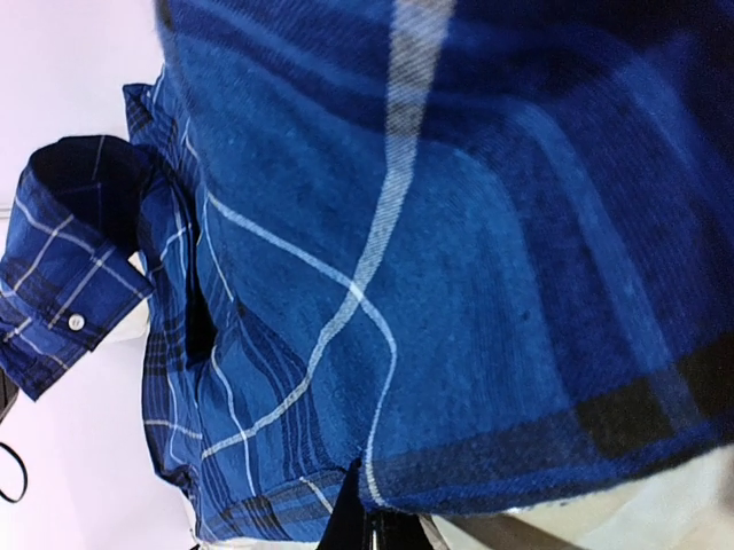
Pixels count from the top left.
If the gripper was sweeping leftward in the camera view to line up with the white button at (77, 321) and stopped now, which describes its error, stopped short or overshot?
stopped short
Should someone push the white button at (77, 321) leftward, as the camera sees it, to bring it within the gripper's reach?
no
